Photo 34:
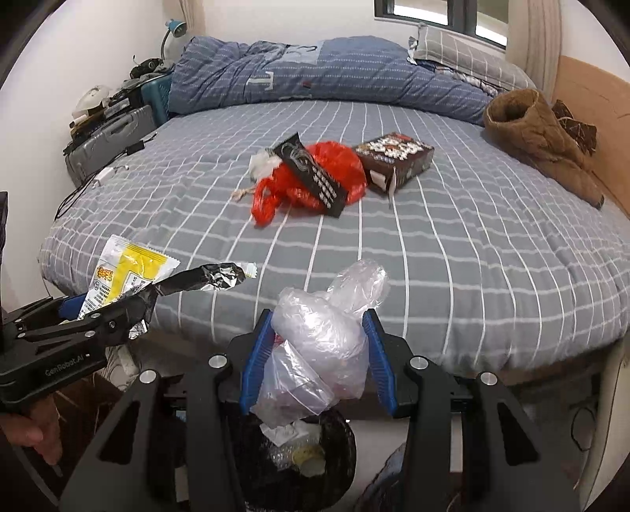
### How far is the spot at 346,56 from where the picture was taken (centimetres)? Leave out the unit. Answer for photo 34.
70.4

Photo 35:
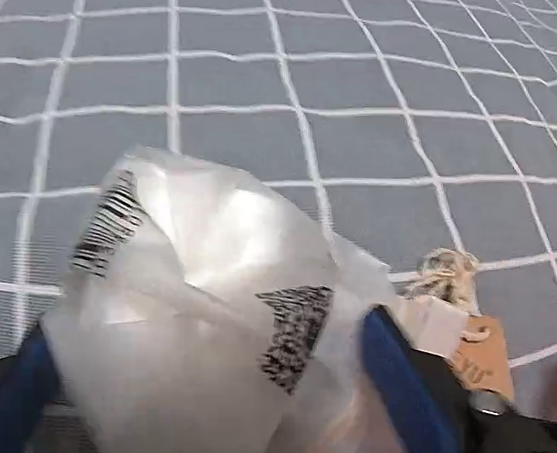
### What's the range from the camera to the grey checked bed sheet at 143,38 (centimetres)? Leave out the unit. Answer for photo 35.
18.2

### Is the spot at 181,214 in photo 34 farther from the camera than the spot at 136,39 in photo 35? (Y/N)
Y.

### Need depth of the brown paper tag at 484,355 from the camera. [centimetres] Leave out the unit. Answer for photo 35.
13.1

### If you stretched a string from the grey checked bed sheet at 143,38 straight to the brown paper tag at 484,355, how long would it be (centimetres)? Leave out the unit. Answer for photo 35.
19.0

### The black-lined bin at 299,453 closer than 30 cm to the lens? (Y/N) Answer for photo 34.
N.

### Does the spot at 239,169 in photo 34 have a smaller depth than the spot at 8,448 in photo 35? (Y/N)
N.

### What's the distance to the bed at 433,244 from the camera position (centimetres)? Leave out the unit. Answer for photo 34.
26.1

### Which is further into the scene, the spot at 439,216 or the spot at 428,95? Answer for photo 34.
spot at 428,95

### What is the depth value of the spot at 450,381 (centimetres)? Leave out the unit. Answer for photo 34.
6.6

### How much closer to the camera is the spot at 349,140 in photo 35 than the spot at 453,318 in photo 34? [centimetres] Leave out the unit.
4.2

